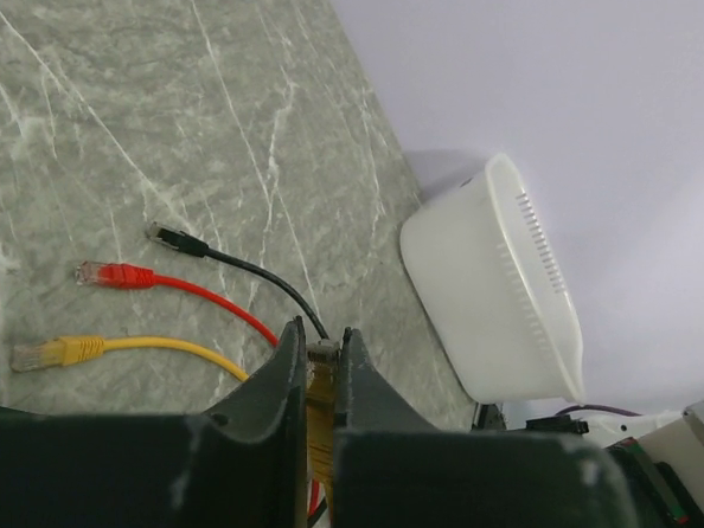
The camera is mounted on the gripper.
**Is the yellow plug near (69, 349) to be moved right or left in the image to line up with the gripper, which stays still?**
Right

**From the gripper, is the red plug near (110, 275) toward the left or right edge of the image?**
Left

